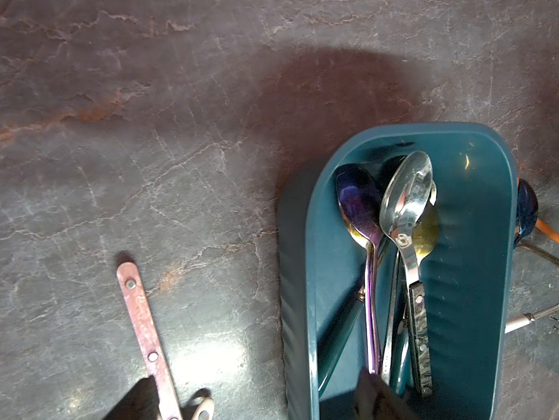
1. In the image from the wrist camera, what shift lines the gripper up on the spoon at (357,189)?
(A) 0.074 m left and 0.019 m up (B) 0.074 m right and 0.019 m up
(B)
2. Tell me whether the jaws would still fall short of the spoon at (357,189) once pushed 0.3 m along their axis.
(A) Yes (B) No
(B)
